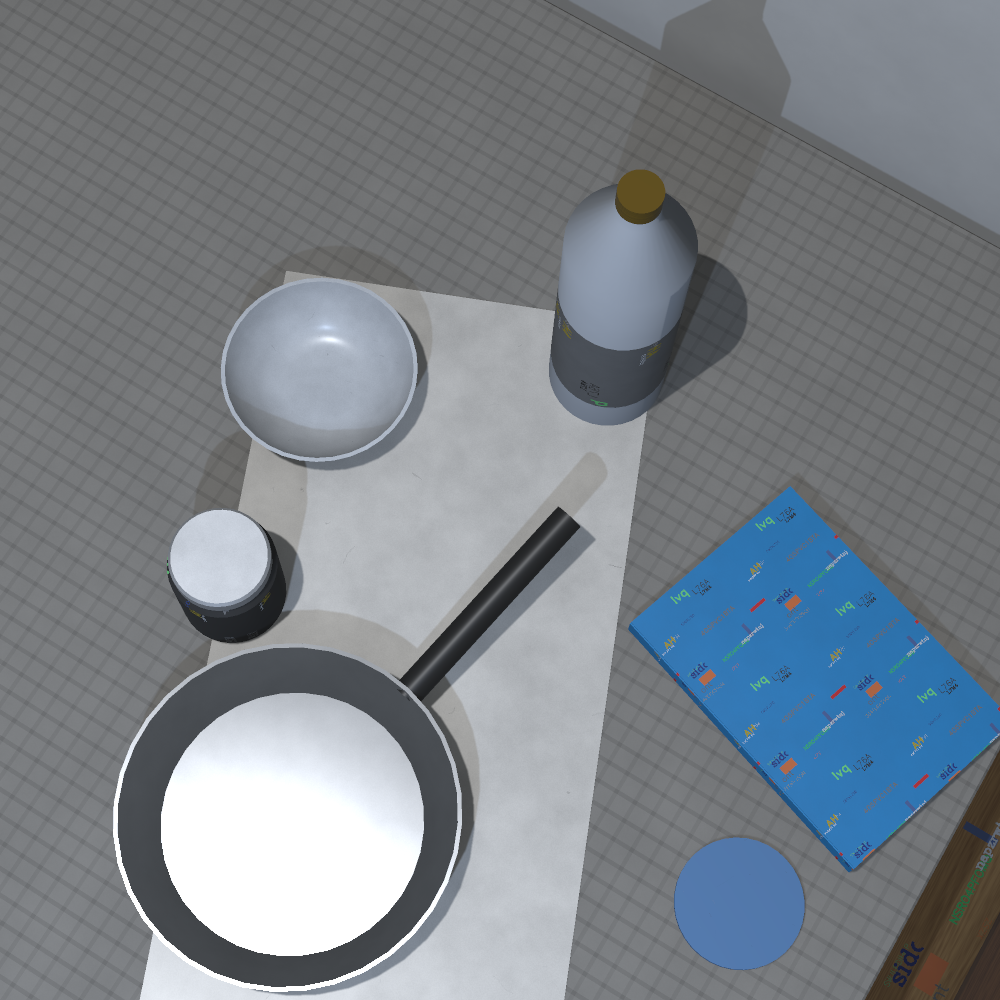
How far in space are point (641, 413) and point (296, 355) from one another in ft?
0.868

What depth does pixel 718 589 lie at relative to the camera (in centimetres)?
149.8

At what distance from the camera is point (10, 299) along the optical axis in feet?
5.168

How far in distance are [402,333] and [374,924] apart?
43.1 cm

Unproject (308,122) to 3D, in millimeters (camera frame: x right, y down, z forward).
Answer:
(-151, -298, 1625)

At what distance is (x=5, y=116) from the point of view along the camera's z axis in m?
1.621

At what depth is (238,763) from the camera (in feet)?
4.816

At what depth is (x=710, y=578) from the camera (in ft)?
4.923

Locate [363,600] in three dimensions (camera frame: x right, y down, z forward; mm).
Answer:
(-100, 74, 1509)

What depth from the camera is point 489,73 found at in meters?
1.640

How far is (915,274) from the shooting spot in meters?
1.596

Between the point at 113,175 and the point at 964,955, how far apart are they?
115.9 cm

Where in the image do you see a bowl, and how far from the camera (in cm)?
[319, 369], 155.8 cm

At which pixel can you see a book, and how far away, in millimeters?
(819,677), 1480 millimeters

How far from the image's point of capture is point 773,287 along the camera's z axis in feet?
5.217

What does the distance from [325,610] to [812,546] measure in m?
0.360

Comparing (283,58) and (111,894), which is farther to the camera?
(283,58)

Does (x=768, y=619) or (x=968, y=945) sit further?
(x=968, y=945)

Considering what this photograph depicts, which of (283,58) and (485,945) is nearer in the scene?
(485,945)
